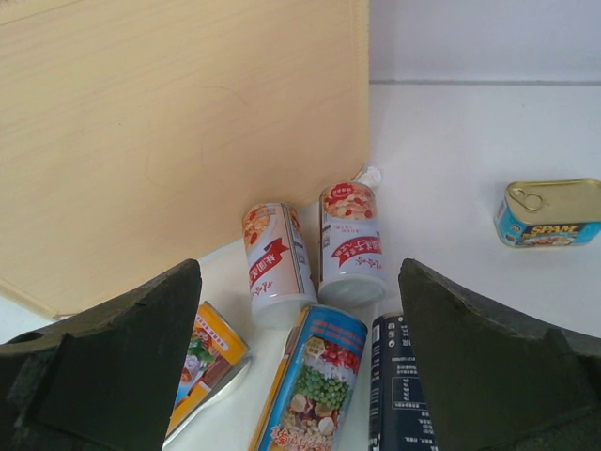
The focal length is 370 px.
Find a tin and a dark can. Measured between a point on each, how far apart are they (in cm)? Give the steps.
Tin: pixel (307, 401), depth ≈ 27.7 cm
Dark can: pixel (399, 415), depth ≈ 25.7 cm
Gap across the image ≈ 6.5 cm
Depth gap = 27.7 − 25.7 = 2.0 cm
Distance = √(gap across the image² + depth gap²) = √(6.5² + 2.0²) = 6.8 cm
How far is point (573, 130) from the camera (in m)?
0.491
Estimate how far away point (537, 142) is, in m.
0.487
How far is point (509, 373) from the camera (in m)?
0.069
